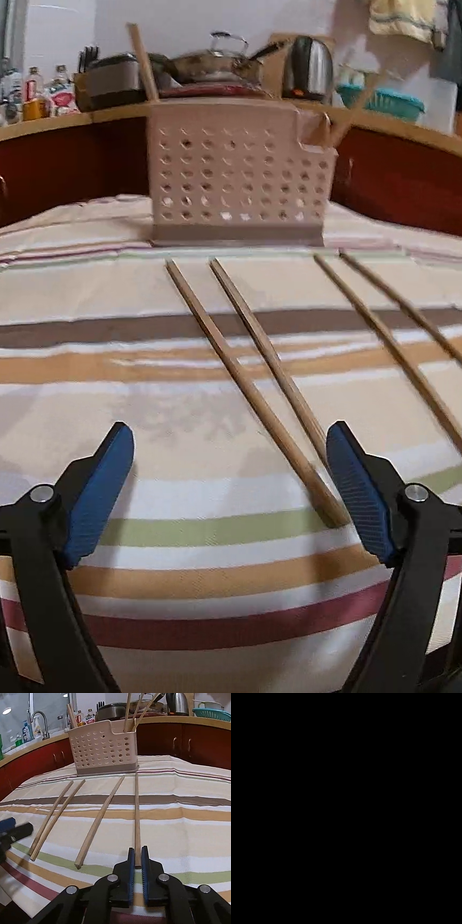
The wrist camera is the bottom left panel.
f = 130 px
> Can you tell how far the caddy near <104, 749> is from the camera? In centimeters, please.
31.4 centimeters.
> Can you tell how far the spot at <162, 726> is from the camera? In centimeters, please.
58.5 centimeters.
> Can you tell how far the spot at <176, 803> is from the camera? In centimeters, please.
18.3 centimeters.
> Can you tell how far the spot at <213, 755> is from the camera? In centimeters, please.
45.9 centimeters.
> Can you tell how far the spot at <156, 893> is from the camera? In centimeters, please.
6.3 centimeters.
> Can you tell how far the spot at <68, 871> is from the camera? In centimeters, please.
12.2 centimeters.
